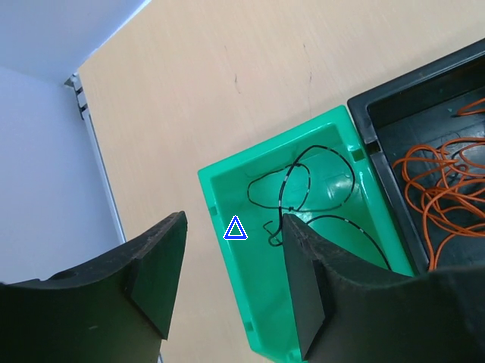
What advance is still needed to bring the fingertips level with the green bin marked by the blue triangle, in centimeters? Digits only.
4.5
